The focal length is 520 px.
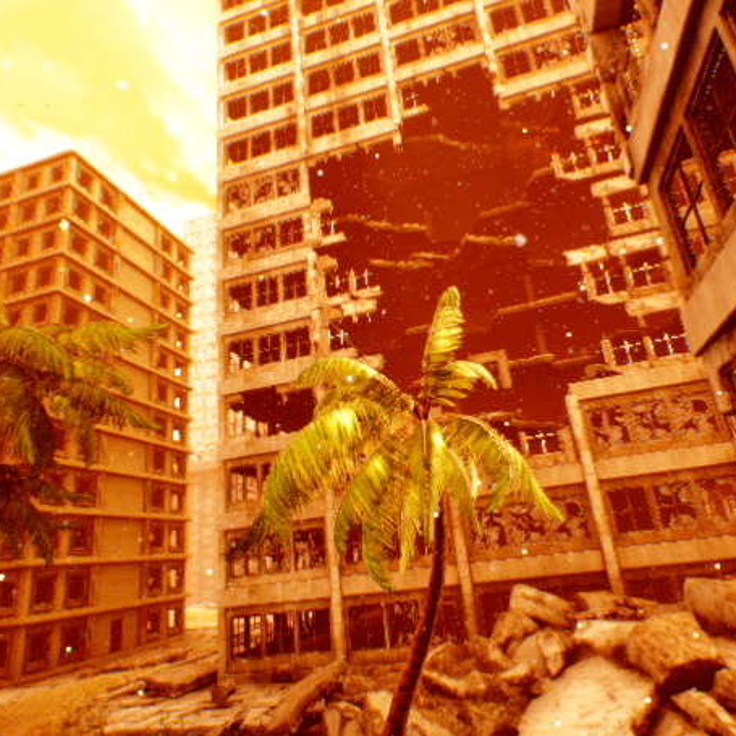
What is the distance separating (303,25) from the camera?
30147mm

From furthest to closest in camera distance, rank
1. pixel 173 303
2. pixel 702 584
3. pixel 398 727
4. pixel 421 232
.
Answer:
pixel 173 303
pixel 421 232
pixel 702 584
pixel 398 727

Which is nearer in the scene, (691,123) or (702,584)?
(691,123)

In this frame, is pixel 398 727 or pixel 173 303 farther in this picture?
pixel 173 303

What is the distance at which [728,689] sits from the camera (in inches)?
397

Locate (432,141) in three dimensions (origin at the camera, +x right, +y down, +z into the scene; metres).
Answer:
(3.42, -11.80, 27.12)

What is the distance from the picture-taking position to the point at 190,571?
7040 centimetres

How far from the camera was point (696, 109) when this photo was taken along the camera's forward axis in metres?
6.31

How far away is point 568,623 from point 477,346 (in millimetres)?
18089

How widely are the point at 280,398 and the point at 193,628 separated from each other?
1311 inches

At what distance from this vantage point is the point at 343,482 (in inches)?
1398

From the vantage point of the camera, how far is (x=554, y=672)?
12714 millimetres

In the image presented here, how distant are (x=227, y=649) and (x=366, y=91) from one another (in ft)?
88.6

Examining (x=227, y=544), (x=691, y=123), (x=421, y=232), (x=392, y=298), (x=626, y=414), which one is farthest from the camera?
(x=392, y=298)

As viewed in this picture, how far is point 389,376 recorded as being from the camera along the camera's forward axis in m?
33.8

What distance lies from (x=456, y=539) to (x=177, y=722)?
414 inches

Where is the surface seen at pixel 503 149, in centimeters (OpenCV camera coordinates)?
(743, -1185, 2816)

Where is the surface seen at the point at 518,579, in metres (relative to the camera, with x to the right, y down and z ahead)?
(5.38, 7.56, 18.20)

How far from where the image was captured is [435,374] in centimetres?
1012

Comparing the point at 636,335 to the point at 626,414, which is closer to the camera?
the point at 626,414

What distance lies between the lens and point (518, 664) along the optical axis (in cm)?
1235

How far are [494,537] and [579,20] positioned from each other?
72.8ft

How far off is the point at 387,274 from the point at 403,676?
72.9 ft
